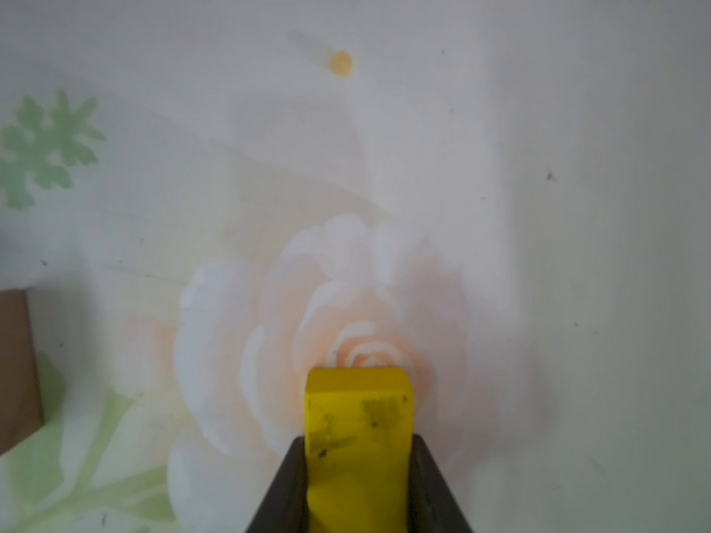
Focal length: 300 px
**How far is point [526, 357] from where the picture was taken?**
3.9 inches

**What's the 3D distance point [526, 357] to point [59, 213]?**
5.8 inches

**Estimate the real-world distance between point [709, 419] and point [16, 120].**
9.4 inches

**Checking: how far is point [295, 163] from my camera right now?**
3.5 inches

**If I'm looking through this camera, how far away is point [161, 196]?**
3.4 inches

